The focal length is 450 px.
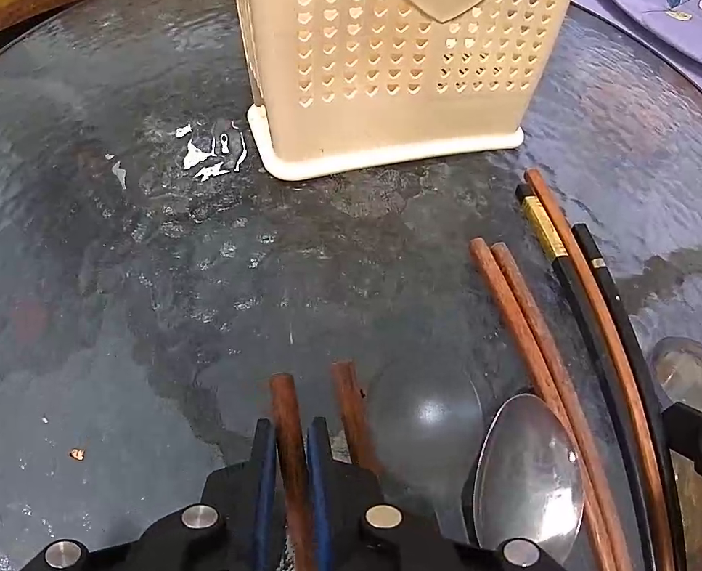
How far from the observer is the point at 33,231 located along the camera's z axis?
166mm

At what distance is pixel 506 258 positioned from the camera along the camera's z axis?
0.529 feet

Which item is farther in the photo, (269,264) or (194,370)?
(269,264)

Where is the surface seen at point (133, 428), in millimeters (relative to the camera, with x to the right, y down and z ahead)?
(-68, 45, 123)

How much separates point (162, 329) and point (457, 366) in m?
0.10

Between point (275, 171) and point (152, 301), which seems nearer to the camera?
point (152, 301)

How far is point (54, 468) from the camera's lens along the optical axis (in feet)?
0.37

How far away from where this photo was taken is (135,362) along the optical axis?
13.6 cm

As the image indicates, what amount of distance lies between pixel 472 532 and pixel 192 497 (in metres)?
0.08

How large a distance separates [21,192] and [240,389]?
0.16 metres

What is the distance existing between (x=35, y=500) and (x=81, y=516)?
0.02 metres

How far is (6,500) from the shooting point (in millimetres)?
102

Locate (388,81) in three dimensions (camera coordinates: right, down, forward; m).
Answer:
(0.016, -0.079, 0.160)

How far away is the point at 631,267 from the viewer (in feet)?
0.58

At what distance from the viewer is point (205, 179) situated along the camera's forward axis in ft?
0.61

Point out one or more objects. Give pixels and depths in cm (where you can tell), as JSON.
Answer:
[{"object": "cream basket", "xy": [411, 11], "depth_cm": 13.4}, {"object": "brown chopstick", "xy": [295, 483], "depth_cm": 10.7}, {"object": "glass table", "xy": [41, 265]}]

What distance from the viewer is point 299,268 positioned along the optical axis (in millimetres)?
161
